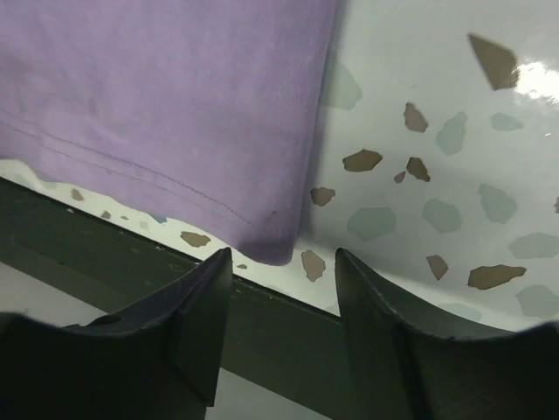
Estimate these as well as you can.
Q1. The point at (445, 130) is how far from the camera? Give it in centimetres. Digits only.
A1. 10.3

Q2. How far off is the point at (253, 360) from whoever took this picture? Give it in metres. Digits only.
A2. 0.236

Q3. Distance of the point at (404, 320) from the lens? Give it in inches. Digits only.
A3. 2.8

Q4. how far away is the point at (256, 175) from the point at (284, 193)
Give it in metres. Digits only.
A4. 0.014

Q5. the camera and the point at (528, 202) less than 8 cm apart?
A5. No

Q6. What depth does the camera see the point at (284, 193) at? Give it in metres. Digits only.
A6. 0.141

